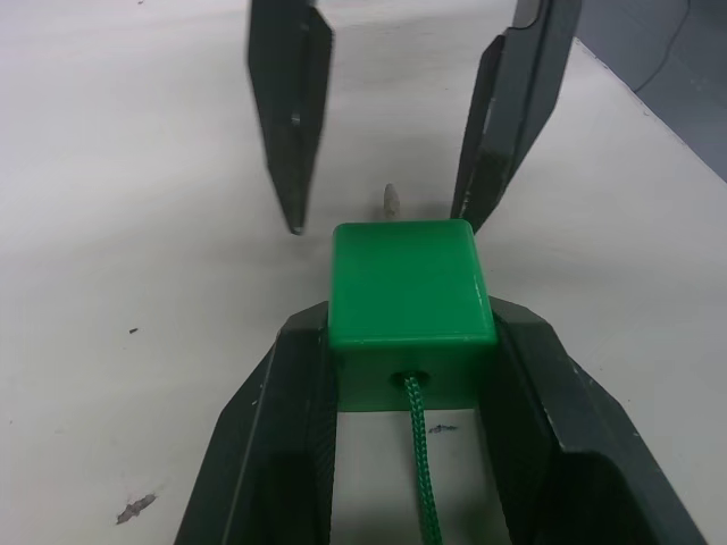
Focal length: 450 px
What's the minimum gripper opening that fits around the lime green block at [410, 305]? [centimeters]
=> 2.7 cm
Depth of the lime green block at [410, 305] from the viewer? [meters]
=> 0.077 m
